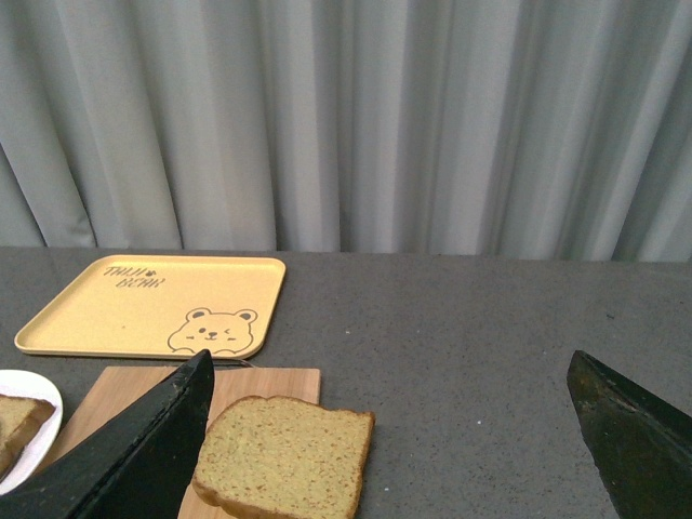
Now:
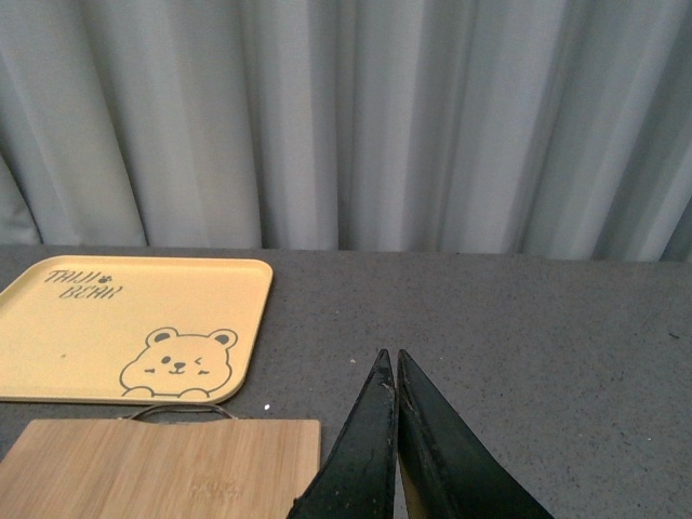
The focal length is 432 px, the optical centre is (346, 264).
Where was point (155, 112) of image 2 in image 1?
[194, 140]
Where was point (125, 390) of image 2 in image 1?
[172, 350]
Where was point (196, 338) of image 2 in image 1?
[225, 316]
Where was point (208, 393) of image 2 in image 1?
[235, 352]
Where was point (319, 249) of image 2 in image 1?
[324, 251]
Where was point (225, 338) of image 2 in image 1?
[247, 316]
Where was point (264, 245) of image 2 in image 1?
[278, 248]
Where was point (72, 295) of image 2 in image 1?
[126, 285]
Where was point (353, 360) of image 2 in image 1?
[347, 332]
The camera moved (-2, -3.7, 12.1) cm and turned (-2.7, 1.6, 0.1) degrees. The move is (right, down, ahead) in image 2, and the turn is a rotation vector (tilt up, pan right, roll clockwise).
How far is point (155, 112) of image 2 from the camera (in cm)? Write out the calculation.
Same point in image 1: (194, 140)
Lens distortion: small
Without the rotation = (194, 140) rotated by (2.7, -1.6, -0.1) degrees = (178, 117)
Disparity in x = 178 - 155 = 23 px
Pixels from centre = 178 - 346 = -168 px
Depth = (focal length * move right - pixels from centre * move ahead) / disparity = (432 * (-2) - (-168) * 12.1) / 23 = (-864 - (-2032.8)) / 23 = 1168.8 / 23 = 50.8 cm
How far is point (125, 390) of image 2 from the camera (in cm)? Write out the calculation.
Same point in image 1: (172, 350)
Lens distortion: small
Without the rotation = (172, 350) rotated by (2.7, -1.6, -0.1) degrees = (159, 330)
Disparity in y = 330 - 390 = -60 px
Pixels from centre = 330 - 264 = 66 px
Depth = (focal length * move down - pixels from centre * move ahead) / disparity = (432 * (-3.7) - 66 * 12.1) / (-60) = (-1598.4 - 798.6) / (-60) = -2397 / (-60) = 40.0 cm
